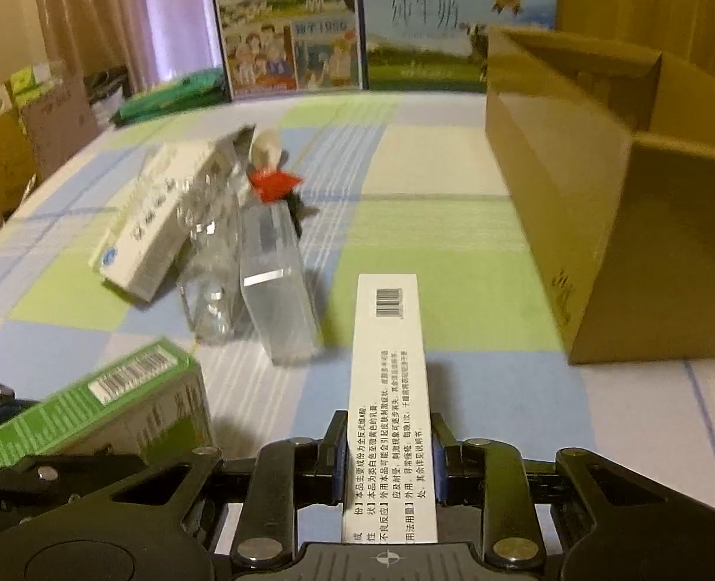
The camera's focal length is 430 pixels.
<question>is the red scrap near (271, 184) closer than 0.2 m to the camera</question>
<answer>Nope</answer>
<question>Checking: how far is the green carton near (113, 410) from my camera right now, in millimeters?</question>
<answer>135 mm</answer>
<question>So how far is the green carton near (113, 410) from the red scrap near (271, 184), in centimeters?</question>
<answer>24.3 cm</answer>
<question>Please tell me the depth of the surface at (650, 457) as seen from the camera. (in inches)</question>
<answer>6.5 in</answer>
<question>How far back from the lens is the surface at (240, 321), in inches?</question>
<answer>10.2 in</answer>
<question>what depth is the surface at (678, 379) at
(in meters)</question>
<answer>0.196 m</answer>
